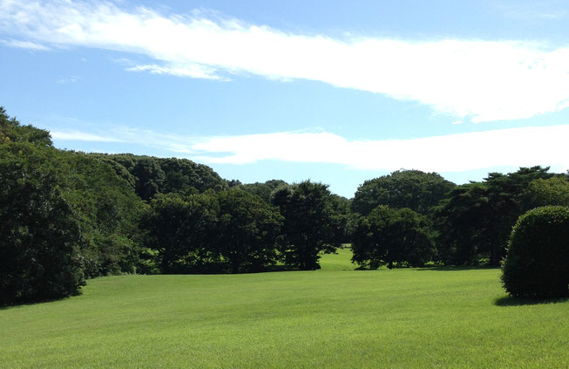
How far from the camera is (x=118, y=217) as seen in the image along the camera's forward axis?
179 feet

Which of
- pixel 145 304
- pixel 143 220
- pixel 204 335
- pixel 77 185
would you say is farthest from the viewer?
pixel 143 220

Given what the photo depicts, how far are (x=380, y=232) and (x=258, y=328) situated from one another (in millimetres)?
49621

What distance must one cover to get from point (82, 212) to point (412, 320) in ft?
103

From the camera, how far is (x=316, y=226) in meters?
66.0

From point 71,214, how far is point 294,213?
3759 cm

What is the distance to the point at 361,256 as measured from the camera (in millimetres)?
62469

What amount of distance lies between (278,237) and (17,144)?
37.9 metres

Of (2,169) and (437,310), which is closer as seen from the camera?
(437,310)

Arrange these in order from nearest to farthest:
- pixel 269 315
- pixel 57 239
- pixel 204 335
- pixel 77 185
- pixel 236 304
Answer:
pixel 204 335, pixel 269 315, pixel 236 304, pixel 57 239, pixel 77 185

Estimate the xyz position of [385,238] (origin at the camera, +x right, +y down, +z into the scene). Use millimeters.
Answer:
(13547, 7241, 61906)

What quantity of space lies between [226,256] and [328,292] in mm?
40844

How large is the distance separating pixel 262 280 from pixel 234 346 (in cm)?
2985

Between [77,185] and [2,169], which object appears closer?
[2,169]

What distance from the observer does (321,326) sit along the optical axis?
44.1 feet

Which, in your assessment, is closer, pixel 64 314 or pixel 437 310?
pixel 437 310

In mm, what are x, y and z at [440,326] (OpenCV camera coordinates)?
(3841, 3498, 11375)

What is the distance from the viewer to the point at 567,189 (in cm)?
4416

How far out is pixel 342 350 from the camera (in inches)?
391

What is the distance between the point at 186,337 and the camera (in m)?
13.4

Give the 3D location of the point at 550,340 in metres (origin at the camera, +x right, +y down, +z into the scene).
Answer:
(5.28, 3.10, 9.17)

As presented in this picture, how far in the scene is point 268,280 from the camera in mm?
40562

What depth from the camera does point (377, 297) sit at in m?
20.0
